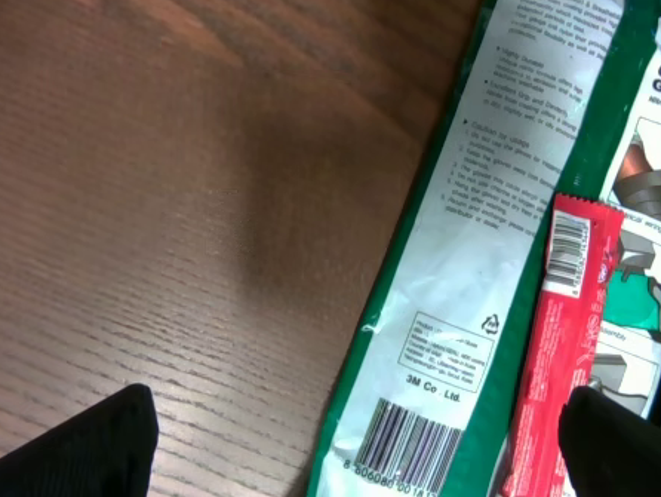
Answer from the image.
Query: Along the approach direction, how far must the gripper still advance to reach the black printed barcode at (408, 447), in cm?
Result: Roughly 6.5 cm
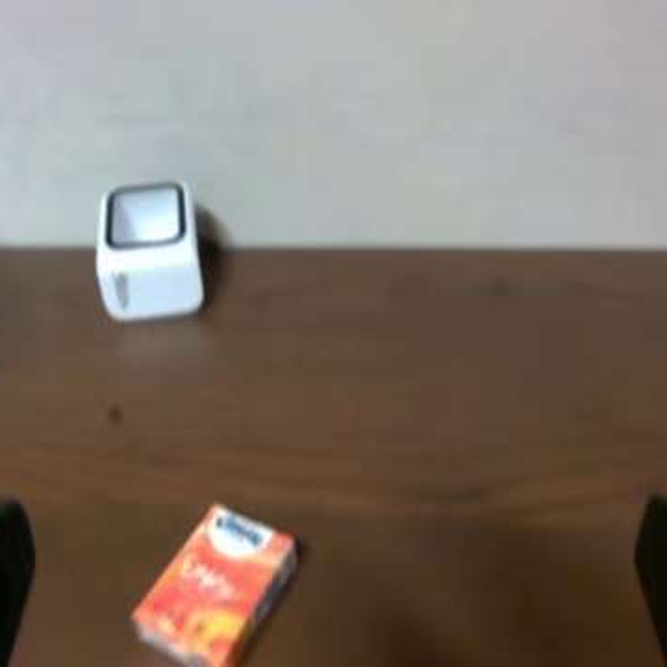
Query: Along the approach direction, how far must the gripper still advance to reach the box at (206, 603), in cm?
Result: Roughly 13.4 cm
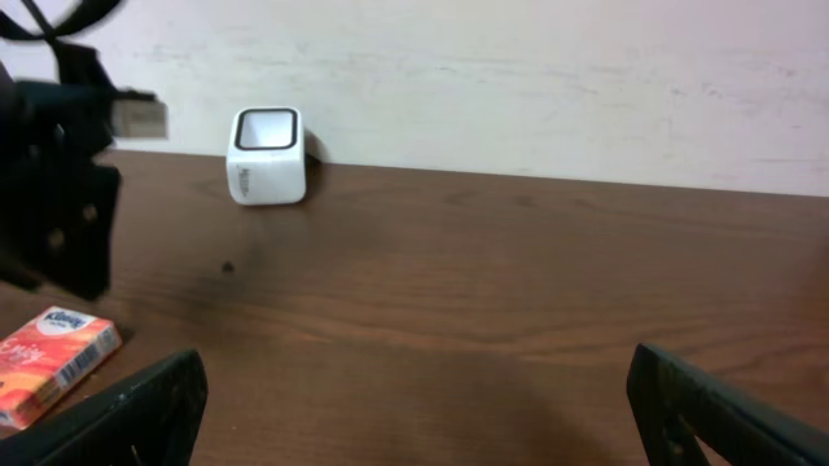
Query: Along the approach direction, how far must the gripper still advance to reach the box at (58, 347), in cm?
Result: Roughly 14.4 cm
